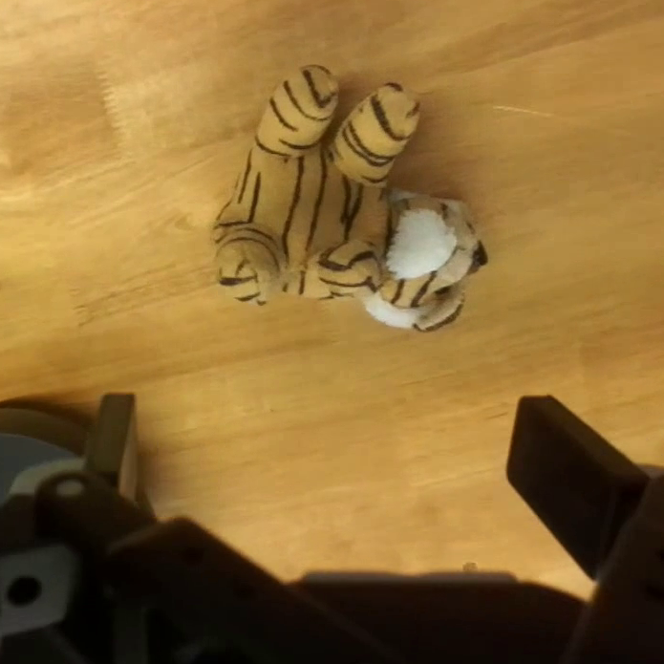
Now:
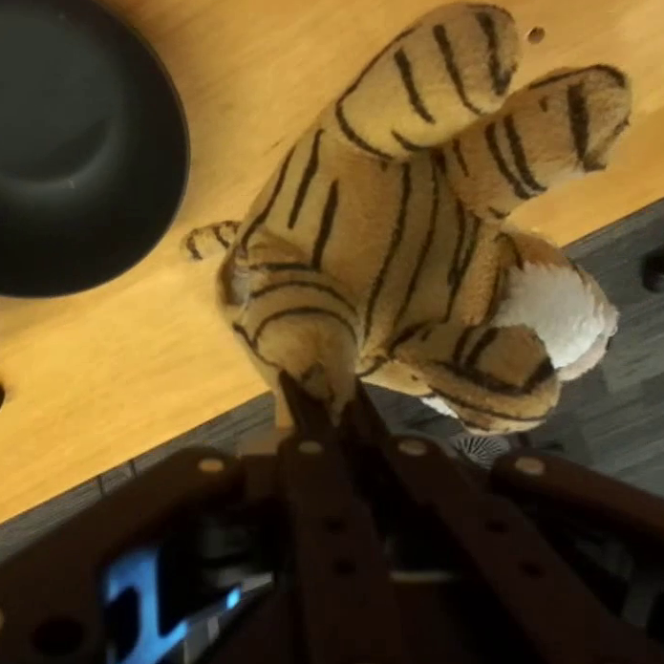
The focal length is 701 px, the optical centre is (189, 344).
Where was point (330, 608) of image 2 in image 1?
on the gripper
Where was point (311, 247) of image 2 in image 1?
moved
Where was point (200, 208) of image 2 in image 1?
hidden
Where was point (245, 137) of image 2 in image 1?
hidden
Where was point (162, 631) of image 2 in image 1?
on the gripper
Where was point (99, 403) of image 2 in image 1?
out of view
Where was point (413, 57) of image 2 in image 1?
moved
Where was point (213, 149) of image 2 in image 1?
hidden
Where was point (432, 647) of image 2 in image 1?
on the gripper
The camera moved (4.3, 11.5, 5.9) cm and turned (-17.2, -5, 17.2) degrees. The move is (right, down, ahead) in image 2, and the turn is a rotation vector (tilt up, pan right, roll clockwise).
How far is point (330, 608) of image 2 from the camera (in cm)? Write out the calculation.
Match in image 1: it moves with the camera, so can't triangulate
Estimated depth ~ 7.9 cm
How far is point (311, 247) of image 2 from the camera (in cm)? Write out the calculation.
Match in image 1: it moved, so can't triangulate
Estimated depth ~ 16.7 cm
